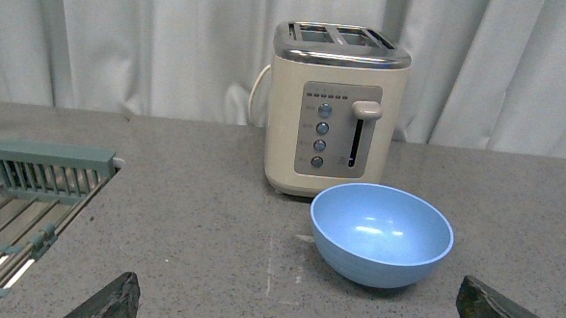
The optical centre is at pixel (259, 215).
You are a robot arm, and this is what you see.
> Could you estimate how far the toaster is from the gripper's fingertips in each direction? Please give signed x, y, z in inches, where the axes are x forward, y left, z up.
11.8, -2.9, 6.5
